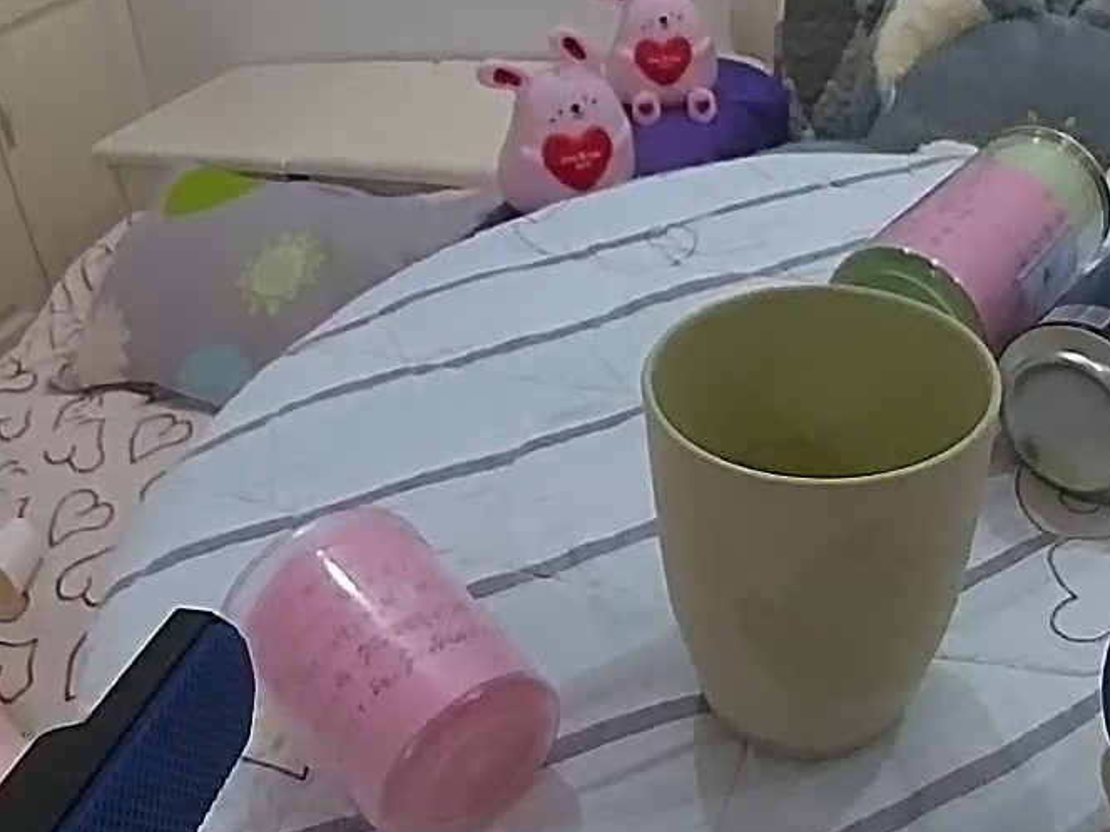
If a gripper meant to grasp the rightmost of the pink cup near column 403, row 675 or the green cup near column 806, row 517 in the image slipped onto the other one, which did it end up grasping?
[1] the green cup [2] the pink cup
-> 2
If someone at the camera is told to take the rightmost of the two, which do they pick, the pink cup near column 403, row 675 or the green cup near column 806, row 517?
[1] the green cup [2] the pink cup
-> 1
